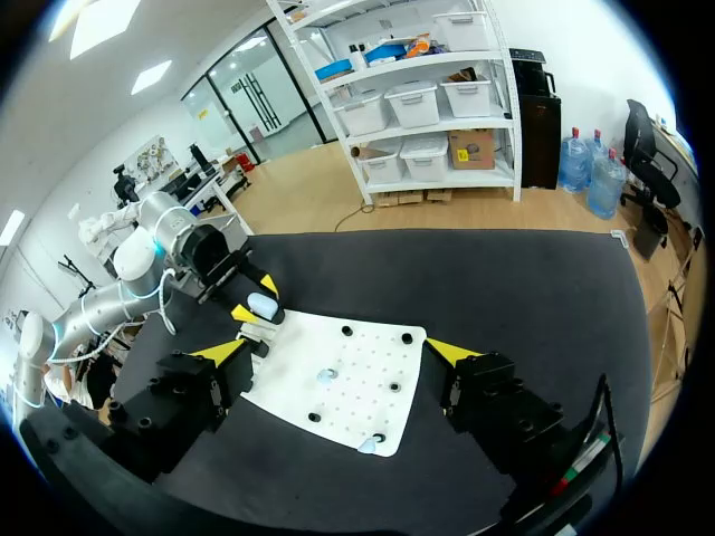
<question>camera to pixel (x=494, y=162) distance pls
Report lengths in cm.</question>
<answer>about 128.0 centimetres</answer>
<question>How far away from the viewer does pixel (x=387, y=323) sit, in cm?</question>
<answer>about 29.7 centimetres</answer>
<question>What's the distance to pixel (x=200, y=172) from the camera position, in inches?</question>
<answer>about 116.4 inches</answer>
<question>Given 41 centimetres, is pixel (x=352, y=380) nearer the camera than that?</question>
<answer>yep</answer>
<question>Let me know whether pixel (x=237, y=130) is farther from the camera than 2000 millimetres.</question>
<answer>yep</answer>
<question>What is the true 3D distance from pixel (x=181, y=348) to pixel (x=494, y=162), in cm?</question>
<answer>about 186.2 centimetres</answer>
